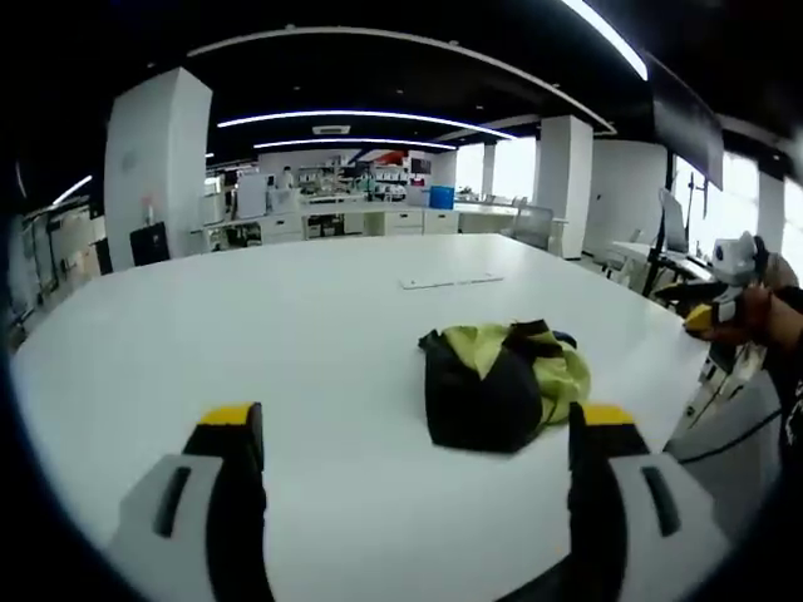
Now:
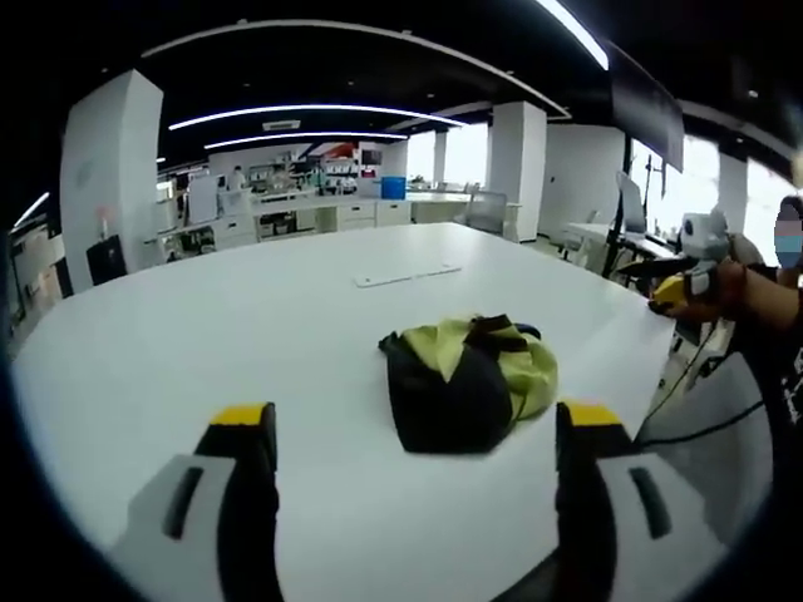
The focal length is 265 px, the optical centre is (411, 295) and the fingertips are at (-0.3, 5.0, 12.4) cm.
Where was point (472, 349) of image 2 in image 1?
[509, 352]
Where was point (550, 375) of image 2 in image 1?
[581, 383]
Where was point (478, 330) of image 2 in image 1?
[517, 334]
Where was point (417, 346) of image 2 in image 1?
[456, 344]
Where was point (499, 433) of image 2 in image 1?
[528, 435]
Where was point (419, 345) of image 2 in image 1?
[458, 343]
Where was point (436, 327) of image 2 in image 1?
[475, 329]
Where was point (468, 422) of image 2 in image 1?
[499, 420]
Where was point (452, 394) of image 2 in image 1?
[486, 392]
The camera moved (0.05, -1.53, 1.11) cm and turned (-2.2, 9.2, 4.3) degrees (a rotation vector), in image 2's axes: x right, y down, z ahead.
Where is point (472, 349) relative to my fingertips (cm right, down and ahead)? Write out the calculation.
Match in image 1: (509, 352)
Lens distortion: small
With the camera's turn undone = (509, 352) rotated by (2.2, -9.2, -4.3) degrees = (466, 334)
Shift in y = 334 − 349 = -15 px
Pixels from centre = 334 − 295 = 39 px
Depth = (focal length × move down − pixels from centre × move ahead) / shift = (265 × (-1.53) − 39 × 1.11) / (-15) = (-405.45 − 43.29) / (-15) = -448.74 / (-15) = 29.9 cm
Right of the camera ≈ 7.0 cm
Down from the camera ≈ 6.3 cm
Offset = (right, down, depth) − fingertips = (7.0, 6.3, 29.9) − (-0.3, 5.0, 12.4) = (7.3, 1.3, 17.5) cm
Would the fingertips close on that exact spot? no
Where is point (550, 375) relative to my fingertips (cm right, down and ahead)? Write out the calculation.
Match in image 1: (581, 383)
Lens distortion: too large to triangulate
Depth ≈ 29.2 cm
Right of the camera ≈ 17.5 cm
Down from the camera ≈ 10.2 cm
Offset = (right, down, depth) − fingertips = (17.5, 10.2, 29.2) − (-0.3, 5.0, 12.4) = (17.8, 5.2, 16.8) cm
Would the fingertips close on that exact spot? no
